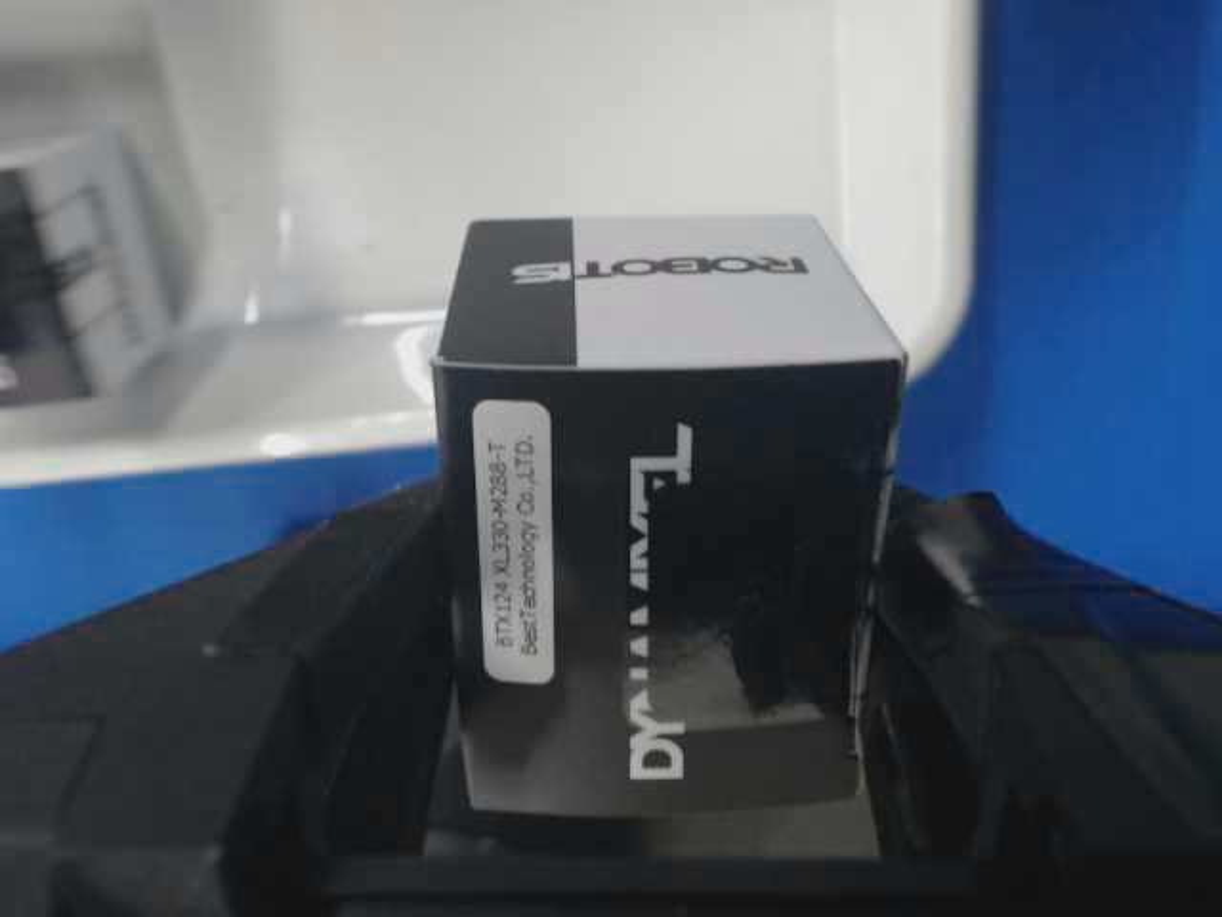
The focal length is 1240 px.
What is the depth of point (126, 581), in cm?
38.6
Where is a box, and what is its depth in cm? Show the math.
Pixel: (669, 392)
Opposite edges: (445, 519), (882, 515)
Apparent span = √((882 − 445)² + (519 − 515)²) = 437 px
Physical span ≈ 4.4 cm
Distance from the camera = focal length × physical span ÷ apparent span = 1240 × 4.4 ÷ 437 = 12.5 cm
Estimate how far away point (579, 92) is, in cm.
32.0
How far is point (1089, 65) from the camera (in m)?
0.322
